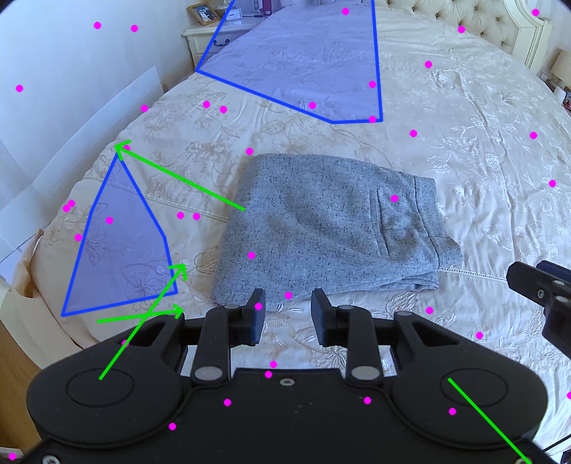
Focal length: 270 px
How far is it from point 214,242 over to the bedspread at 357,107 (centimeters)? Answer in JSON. {"estimate_cm": 43.0}
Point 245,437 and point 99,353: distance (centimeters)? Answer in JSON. {"estimate_cm": 5.0}
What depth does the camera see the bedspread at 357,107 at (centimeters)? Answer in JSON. {"estimate_cm": 53.5}
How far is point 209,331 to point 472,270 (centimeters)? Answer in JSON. {"estimate_cm": 39.9}
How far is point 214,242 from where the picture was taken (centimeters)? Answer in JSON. {"estimate_cm": 36.1}
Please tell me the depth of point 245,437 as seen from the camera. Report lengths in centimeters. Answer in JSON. {"estimate_cm": 4.1}
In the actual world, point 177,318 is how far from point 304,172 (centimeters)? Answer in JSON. {"estimate_cm": 32.8}
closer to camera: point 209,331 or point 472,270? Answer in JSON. {"estimate": "point 209,331"}
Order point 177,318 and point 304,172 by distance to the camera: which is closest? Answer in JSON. {"estimate": "point 177,318"}
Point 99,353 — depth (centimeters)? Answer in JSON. {"estimate_cm": 5.8}
